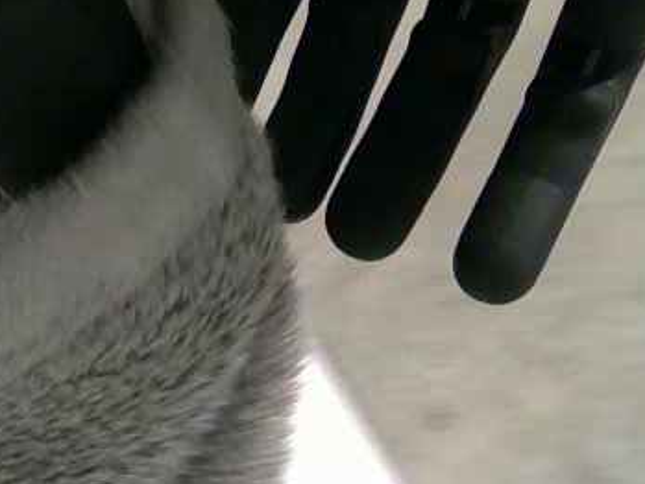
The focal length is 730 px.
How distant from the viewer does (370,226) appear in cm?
13.6

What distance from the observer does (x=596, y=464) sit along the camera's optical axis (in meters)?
0.663

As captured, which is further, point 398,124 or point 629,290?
point 629,290

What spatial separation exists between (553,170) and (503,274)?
0.018 m

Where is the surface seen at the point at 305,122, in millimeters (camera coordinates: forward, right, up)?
(138, -3, 22)

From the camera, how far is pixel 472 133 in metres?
0.733

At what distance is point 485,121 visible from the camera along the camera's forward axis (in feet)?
2.396

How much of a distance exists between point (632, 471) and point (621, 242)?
20.5cm

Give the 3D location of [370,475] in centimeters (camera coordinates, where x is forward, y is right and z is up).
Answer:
(65.8, 4.3, -21.4)

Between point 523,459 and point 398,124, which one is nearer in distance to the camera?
point 398,124

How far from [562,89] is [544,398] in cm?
61.2

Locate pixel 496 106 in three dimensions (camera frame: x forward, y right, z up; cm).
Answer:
(72.8, 16.8, 13.1)

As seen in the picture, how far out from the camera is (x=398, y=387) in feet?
2.387

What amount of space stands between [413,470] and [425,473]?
0.013 m

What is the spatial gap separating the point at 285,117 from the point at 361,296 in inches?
24.32

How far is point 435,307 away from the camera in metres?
0.725

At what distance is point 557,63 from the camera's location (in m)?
0.122

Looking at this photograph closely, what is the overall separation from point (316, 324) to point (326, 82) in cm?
63.4

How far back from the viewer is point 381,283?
745 mm

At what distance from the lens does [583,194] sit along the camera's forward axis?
2.277ft
